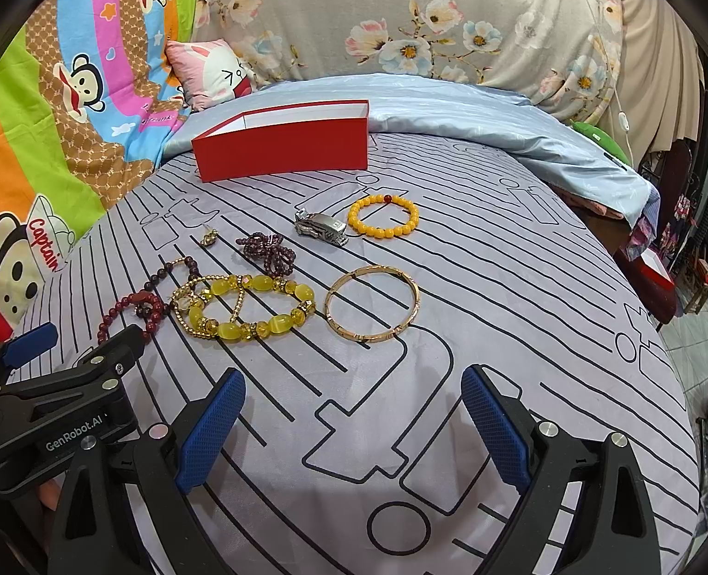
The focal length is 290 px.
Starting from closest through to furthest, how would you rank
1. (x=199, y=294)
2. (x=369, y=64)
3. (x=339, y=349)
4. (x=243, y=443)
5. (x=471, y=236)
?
(x=243, y=443) → (x=339, y=349) → (x=199, y=294) → (x=471, y=236) → (x=369, y=64)

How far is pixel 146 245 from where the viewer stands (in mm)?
235

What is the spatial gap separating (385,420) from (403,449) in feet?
0.053

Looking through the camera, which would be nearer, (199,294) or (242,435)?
(242,435)

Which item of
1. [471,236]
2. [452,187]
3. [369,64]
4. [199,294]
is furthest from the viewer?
[369,64]

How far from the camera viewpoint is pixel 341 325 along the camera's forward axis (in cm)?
16.2

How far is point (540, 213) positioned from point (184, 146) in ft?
2.024

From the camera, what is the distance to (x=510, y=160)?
389 millimetres

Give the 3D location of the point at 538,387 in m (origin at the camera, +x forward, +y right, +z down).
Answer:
(0.124, 0.099, 0.053)

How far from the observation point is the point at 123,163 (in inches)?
16.07

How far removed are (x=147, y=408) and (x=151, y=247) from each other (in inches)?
7.00

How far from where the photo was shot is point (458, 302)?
17.0cm

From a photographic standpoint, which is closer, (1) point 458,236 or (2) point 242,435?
(2) point 242,435

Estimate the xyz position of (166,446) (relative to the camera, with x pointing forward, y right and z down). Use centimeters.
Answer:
(5.9, -5.4, 4.5)

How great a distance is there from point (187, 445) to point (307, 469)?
60 millimetres

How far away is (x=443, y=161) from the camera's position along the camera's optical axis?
0.345 meters

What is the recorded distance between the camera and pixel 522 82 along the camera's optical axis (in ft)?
2.711

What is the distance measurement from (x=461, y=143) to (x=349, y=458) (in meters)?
0.483

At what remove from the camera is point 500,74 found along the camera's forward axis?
84.4 cm

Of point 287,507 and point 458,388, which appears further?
point 458,388

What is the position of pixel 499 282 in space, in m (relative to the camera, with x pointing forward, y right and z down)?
(0.179, 0.100, -0.004)

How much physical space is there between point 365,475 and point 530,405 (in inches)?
3.54

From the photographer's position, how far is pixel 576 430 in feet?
0.337
